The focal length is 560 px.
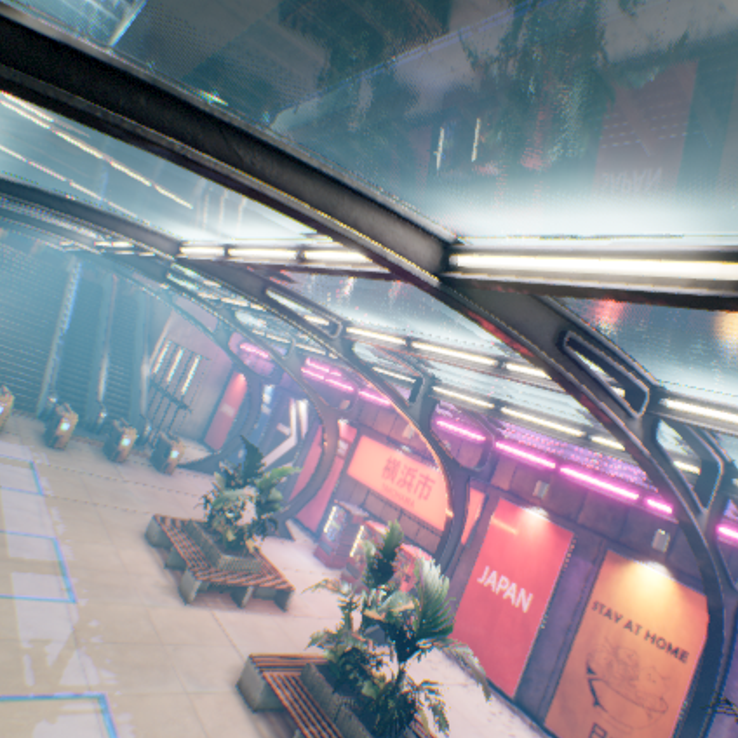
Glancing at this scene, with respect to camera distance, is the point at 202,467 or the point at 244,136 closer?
the point at 244,136

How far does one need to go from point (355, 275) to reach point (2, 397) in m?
19.1

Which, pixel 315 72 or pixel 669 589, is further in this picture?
pixel 315 72

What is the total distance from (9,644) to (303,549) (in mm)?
11413

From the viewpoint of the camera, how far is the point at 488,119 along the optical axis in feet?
58.7

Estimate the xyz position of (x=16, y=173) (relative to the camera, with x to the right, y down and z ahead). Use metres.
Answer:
(-33.05, -18.59, 57.78)

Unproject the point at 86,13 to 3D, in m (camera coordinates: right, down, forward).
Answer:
(-10.44, -13.37, 22.62)

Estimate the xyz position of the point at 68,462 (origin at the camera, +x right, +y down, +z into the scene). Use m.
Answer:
(-10.05, 3.20, 20.23)

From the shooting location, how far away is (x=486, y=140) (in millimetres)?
18371

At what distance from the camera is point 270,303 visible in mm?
11228

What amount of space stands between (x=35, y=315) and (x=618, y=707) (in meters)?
29.6

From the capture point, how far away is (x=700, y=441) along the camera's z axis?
7.17m

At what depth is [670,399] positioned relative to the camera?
20.2 feet

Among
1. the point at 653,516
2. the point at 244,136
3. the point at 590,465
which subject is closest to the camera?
the point at 244,136

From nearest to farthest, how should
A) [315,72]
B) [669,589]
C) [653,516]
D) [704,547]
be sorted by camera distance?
[704,547]
[669,589]
[653,516]
[315,72]

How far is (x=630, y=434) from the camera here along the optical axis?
6138mm

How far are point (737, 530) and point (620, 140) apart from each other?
1127 cm

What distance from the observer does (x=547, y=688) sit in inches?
505

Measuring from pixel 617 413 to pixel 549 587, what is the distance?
9.21 meters

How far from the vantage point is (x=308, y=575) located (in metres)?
17.6

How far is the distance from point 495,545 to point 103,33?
2495 centimetres

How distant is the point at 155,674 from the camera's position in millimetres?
9920

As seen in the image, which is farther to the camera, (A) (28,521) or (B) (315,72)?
(B) (315,72)
